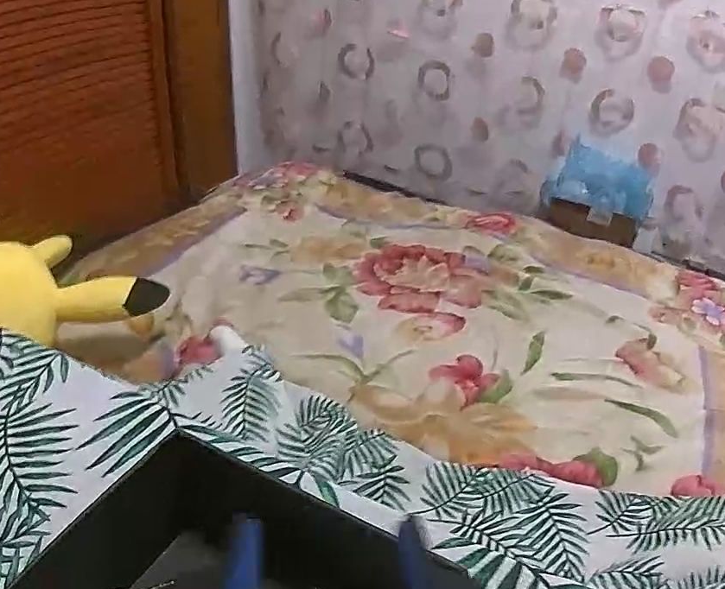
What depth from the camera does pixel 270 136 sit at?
7.453ft

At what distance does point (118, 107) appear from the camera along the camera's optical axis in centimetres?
108.3

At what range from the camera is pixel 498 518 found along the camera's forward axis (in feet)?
1.686

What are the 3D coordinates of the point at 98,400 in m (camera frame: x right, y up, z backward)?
(-0.163, -0.060, -0.296)

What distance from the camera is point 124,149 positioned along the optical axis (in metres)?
1.133

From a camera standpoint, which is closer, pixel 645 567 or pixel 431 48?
pixel 645 567

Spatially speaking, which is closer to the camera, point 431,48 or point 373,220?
point 373,220

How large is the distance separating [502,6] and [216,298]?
145.3cm

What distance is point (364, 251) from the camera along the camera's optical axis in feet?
3.684

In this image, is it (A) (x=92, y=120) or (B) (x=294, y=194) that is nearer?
(A) (x=92, y=120)

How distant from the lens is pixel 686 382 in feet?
2.587

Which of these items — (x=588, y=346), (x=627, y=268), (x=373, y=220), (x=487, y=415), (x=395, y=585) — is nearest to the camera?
(x=395, y=585)

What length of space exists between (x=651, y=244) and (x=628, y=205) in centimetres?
19.7

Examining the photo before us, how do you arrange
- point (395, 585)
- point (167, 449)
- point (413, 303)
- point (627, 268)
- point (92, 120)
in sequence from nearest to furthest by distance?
point (395, 585)
point (167, 449)
point (413, 303)
point (92, 120)
point (627, 268)

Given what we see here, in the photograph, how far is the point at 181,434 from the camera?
0.197 meters

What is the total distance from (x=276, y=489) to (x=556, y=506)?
45.9 centimetres

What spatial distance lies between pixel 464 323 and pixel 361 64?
4.652ft

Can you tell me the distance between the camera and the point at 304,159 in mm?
2251

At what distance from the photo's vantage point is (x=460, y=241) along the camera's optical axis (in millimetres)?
1178

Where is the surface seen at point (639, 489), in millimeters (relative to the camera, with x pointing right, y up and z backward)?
(359, -229, -579)

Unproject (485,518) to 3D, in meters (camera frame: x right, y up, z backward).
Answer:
(0.133, -0.230, -0.513)

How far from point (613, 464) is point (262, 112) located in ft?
6.744

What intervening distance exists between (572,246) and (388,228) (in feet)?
1.406
